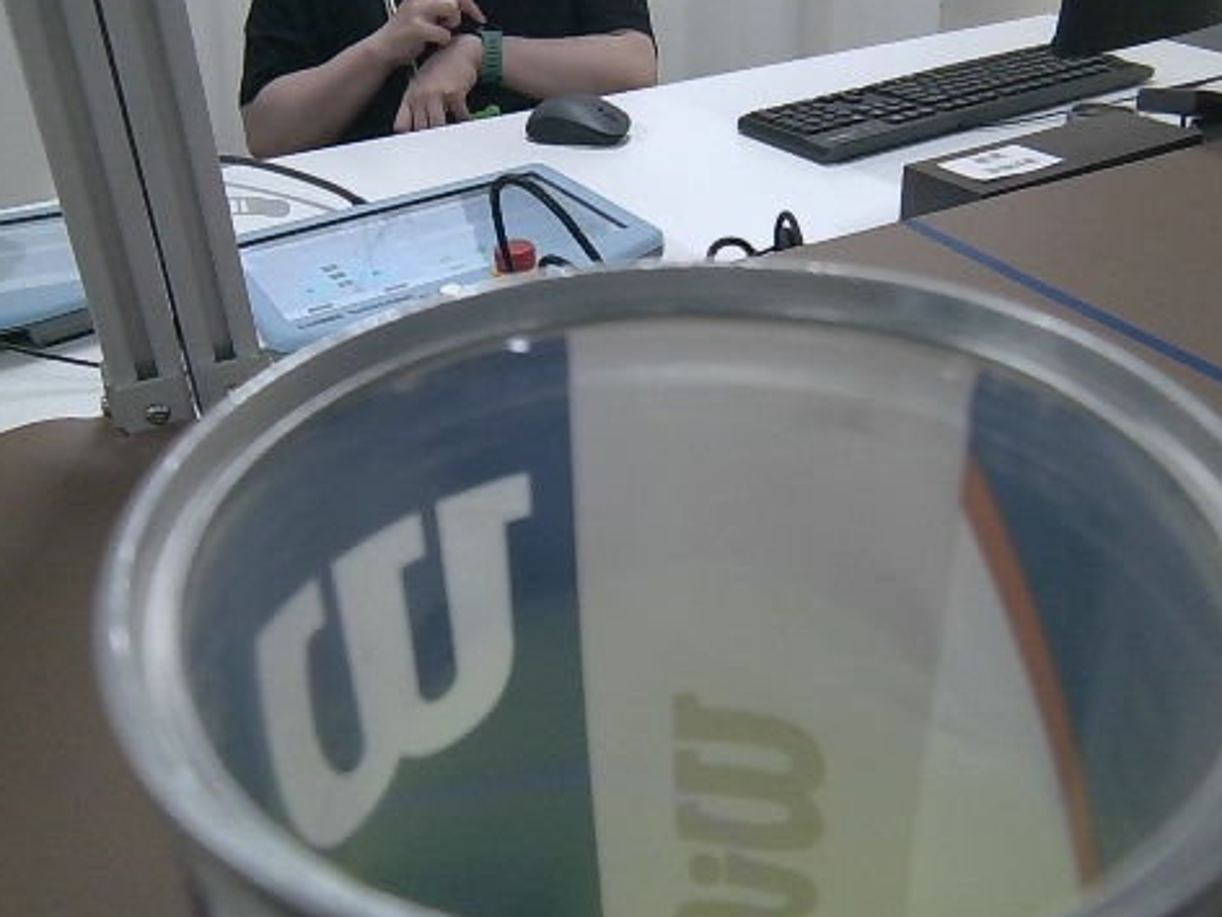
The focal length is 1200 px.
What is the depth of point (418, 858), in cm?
16.1
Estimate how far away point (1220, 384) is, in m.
0.511
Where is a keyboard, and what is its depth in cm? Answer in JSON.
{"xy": [925, 104], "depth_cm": 118.2}
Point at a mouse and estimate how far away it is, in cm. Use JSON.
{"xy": [568, 117], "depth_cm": 118.3}
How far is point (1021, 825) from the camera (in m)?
0.152
